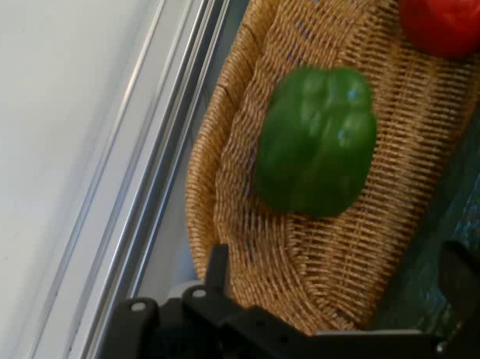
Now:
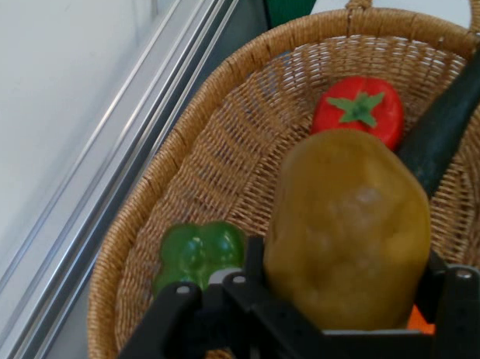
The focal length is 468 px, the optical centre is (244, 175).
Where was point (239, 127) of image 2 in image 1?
[309, 19]
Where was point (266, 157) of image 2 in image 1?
[345, 51]
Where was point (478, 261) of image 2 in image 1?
out of view
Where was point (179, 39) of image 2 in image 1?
out of view
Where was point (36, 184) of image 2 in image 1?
[87, 132]
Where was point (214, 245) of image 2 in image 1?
[324, 143]
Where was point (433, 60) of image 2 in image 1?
out of view
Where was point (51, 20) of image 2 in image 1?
out of view
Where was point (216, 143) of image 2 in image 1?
[287, 41]
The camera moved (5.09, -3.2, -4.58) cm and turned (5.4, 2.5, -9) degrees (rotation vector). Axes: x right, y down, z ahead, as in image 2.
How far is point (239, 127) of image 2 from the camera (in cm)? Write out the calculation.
Match in image 1: (309, 19)
Lens distortion: small
Without the rotation = (309, 19) rotated by (-5.4, -2.5, 9) degrees = (306, 77)
Shift in x = 306 - 239 = 67 px
Pixels from centre = 306 - 244 = 62 px
Depth = (focal length * move right - pixels from centre * move ahead) / shift = (468 * 5.09 - 62 * (-4.58)) / 67 = (2382.12 - (-283.96)) / 67 = 2666.08 / 67 = 39.8 cm
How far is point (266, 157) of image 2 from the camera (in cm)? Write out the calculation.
Match in image 1: (345, 51)
Lens distortion: small
Without the rotation = (345, 51) rotated by (-5.4, -2.5, 9) degrees = (336, 113)
Shift in x = 336 - 266 = 70 px
Pixels from centre = 336 - 244 = 92 px
Depth = (focal length * move right - pixels from centre * move ahead) / shift = (468 * 5.09 - 92 * (-4.58)) / 70 = (2382.12 - (-421.36)) / 70 = 2803.48 / 70 = 40.0 cm
